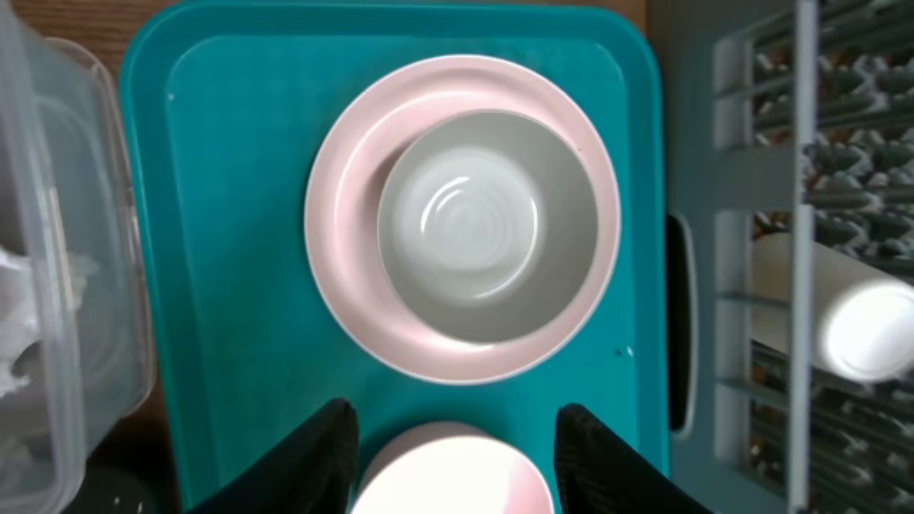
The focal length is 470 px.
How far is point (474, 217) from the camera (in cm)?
28.2
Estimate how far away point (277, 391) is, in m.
0.267
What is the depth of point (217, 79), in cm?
24.4
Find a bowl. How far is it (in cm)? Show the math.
Position in the image: (446, 470)
Edges: (369, 467), (536, 467)
Size in pixels = 536 − 369 = 167 px
Physical size ≈ 9.3 cm
Distance from the camera = focal length × physical size / size in pixels = 470 × 9.3 / 167 = 26.2 cm
